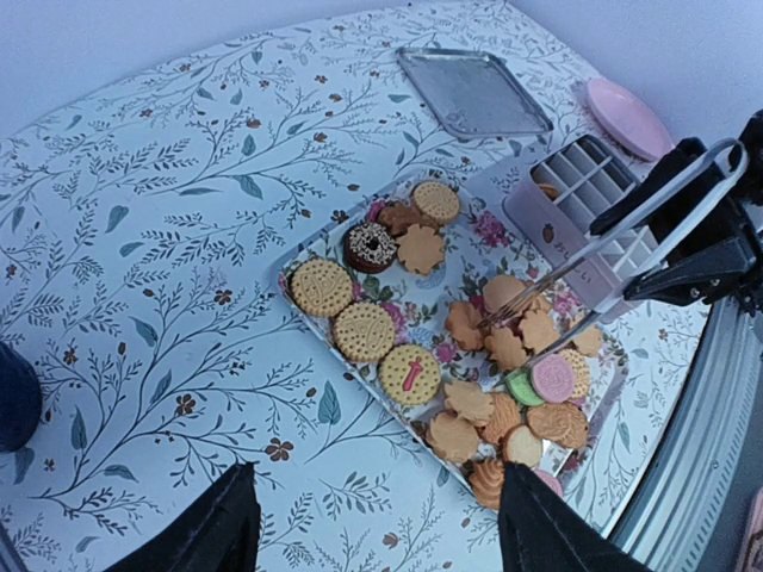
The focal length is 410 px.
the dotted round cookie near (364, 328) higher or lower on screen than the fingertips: higher
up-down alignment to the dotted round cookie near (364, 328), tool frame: down: 0.079 metres
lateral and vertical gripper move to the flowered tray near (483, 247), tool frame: right: 0.101 metres, down: 0.049 metres
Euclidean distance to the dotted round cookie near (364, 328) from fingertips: 0.216 metres
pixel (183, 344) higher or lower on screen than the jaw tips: higher
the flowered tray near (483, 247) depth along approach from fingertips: 0.300 metres
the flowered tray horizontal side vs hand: right
